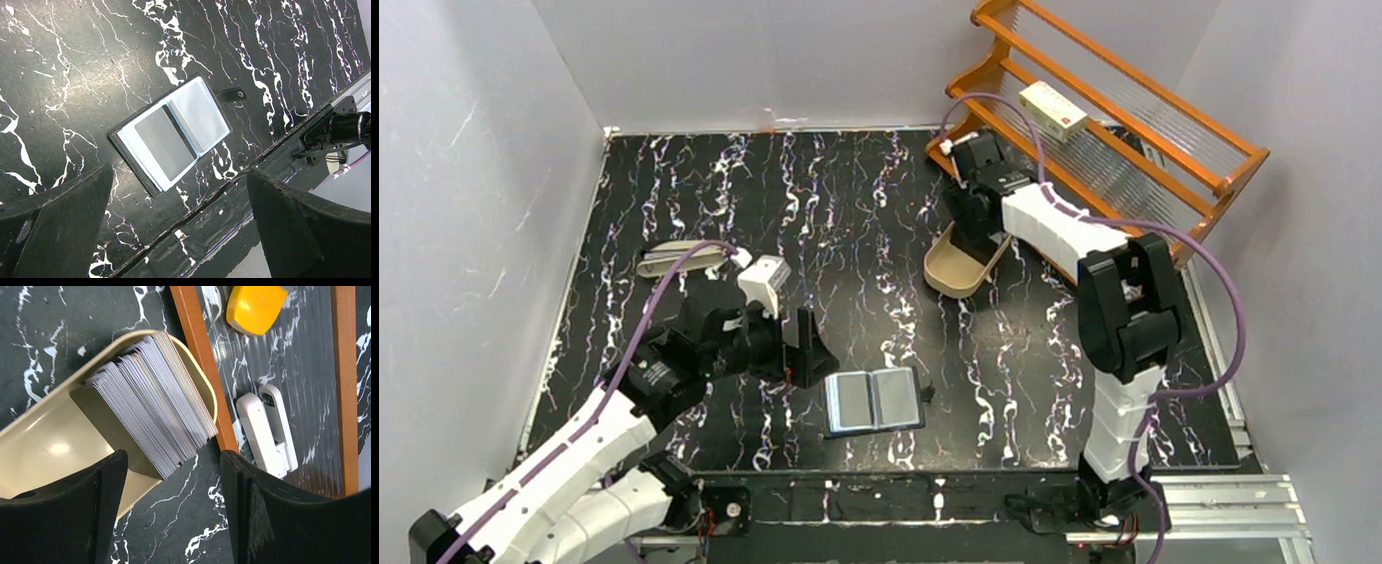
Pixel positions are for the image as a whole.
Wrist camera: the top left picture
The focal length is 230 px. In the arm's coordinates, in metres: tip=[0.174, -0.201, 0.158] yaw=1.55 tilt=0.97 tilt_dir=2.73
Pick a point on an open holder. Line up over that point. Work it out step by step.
Open holder: pixel (174, 133)
Going straight down, the gripper lands at: (123, 156)
Error right in the image ≈ 0.064 m
Error up in the image ≈ 0.028 m
Image right, in the arm's axes = (cos(yaw), sin(yaw)) = (cos(1.55), sin(1.55)) = (0.021, 1.000)
Image up, in the arm's axes = (-sin(yaw), cos(yaw)) = (-1.000, 0.021)
Move = error right · image right + error up · image up = 0.064 · (0.021, 1.000) + 0.028 · (-1.000, 0.021) = (-0.027, 0.065) m
Goal = tip + move = (0.174, -0.201) + (-0.027, 0.065) = (0.147, -0.136) m
Distance to move = √((-0.027)² + 0.065²) = 0.070 m
Lined up already (within 0.02 m)? 0.070 ≥ 0.02, so no
